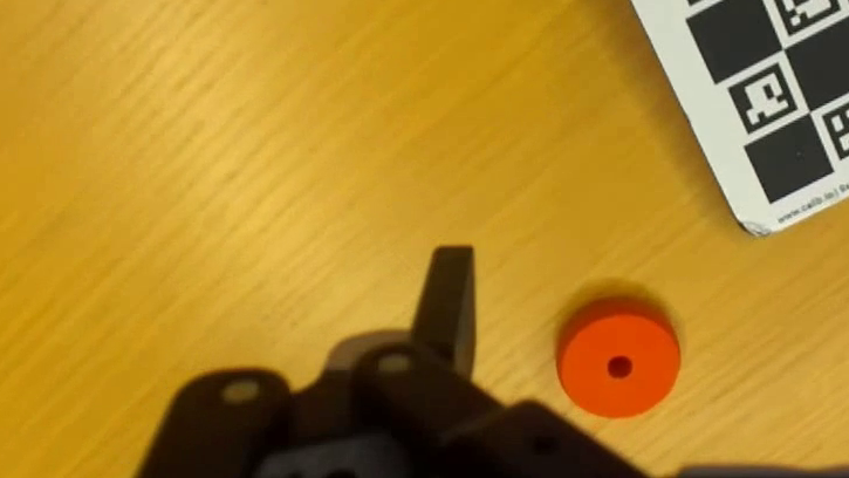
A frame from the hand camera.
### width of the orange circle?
37mm

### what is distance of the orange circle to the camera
254mm

